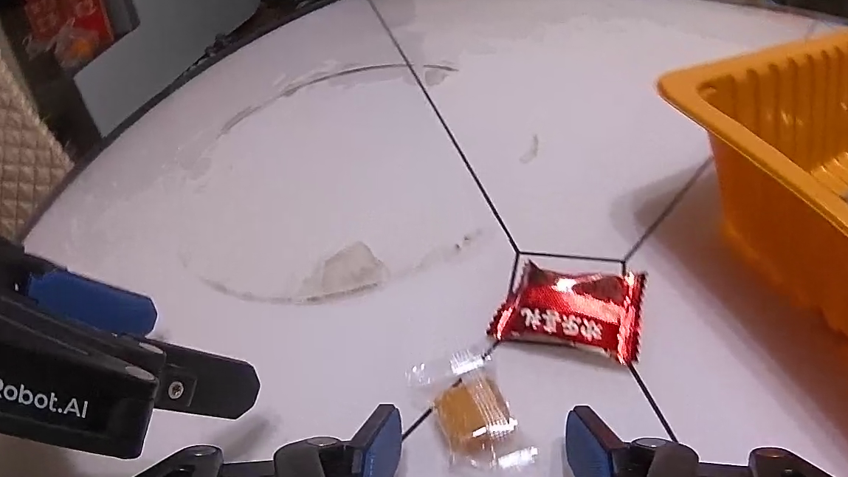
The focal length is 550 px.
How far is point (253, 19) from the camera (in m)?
2.333
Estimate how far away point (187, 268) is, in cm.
24.4
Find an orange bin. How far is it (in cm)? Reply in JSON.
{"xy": [793, 119], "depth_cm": 22.6}
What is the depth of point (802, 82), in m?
0.216
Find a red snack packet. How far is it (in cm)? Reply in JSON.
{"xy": [563, 309], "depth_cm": 19.1}
